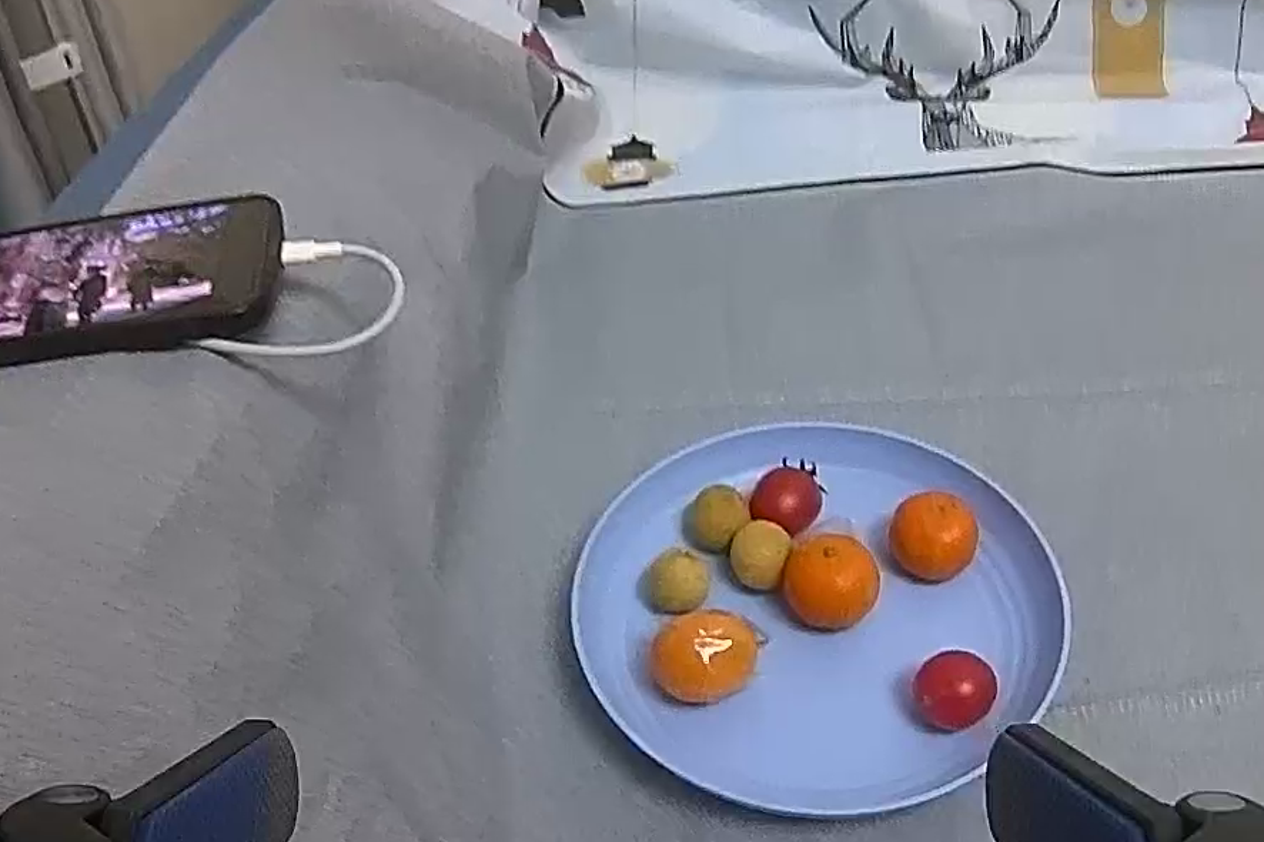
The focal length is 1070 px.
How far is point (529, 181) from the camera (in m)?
0.585
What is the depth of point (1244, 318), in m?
0.558
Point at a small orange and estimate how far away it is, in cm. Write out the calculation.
Pixel: (936, 535)
Edges: (933, 491), (933, 581)
Span in pixels = 581 - 491 = 90 px
Actual span: about 3.8 cm
Depth = focal length * actual span / span in pixels = 1070 * 3.8 / 90 = 45.2 cm
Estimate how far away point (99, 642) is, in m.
0.270
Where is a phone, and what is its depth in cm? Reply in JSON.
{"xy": [176, 271], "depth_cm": 35.6}
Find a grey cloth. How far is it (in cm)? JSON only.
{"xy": [1221, 394], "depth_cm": 51.8}
